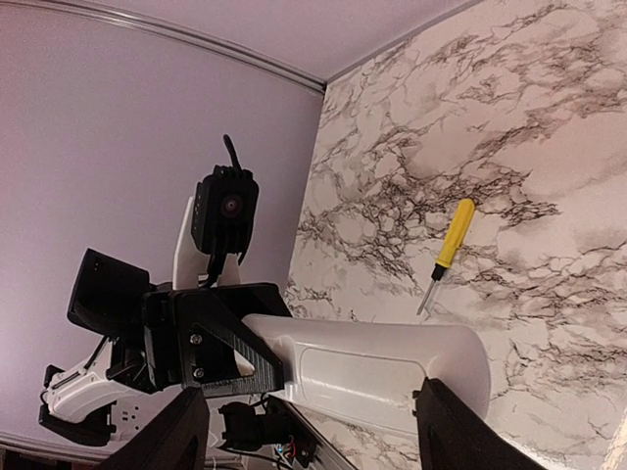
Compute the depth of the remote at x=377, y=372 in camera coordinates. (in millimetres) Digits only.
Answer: 111
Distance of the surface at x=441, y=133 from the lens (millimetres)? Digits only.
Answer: 419
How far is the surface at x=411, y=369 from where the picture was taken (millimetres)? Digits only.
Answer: 101
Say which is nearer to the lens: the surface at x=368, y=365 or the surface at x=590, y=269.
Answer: surface at x=368, y=365
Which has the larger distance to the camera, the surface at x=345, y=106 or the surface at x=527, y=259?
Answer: surface at x=345, y=106
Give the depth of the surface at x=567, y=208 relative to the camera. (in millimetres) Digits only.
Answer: 251
